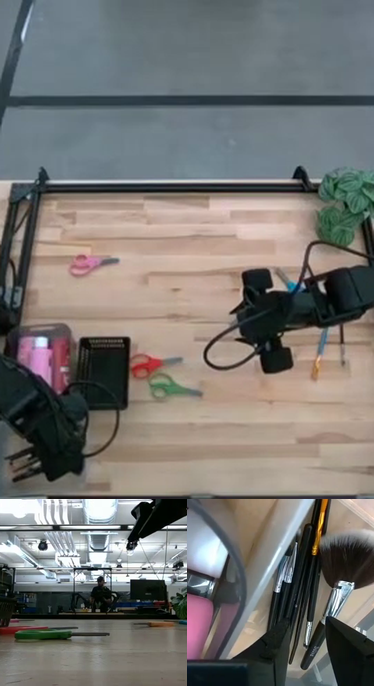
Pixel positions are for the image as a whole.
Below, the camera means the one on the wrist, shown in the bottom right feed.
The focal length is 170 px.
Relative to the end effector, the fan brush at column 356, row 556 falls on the right.
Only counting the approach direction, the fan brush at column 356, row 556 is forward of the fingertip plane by 2 cm.
